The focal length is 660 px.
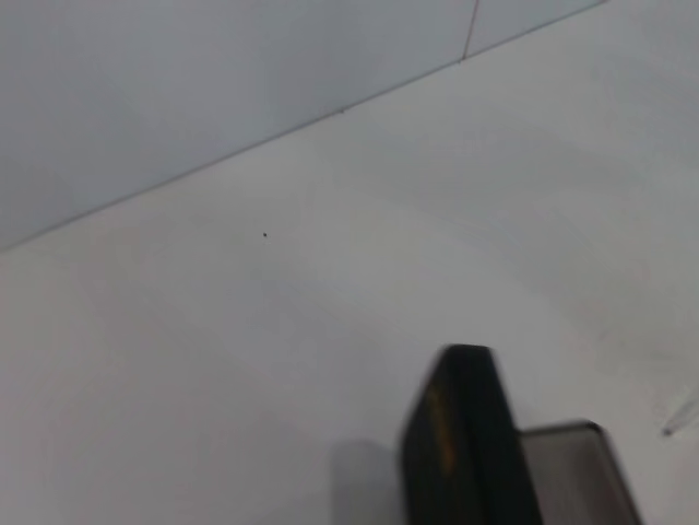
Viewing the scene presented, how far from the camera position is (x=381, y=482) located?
26.8cm

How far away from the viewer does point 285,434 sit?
10.96 inches

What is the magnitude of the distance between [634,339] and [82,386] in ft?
0.864

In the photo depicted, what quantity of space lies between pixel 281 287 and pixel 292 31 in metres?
0.151

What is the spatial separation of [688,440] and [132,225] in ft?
0.954

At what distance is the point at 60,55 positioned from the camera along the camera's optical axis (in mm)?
295

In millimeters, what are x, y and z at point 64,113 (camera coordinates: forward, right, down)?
(311, -128, -71)

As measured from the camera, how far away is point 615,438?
0.295 m

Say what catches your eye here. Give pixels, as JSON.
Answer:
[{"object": "lid", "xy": [459, 438]}]

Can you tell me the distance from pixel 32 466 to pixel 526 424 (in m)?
0.204

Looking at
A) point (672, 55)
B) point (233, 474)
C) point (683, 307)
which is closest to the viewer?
point (233, 474)

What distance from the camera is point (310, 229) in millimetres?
374

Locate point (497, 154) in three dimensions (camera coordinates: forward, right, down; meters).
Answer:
(0.450, 0.105, -0.075)

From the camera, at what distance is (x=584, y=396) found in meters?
0.309

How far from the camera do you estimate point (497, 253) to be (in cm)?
37.6

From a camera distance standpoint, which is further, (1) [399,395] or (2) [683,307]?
(2) [683,307]

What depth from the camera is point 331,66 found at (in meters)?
0.424

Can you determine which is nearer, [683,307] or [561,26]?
[683,307]
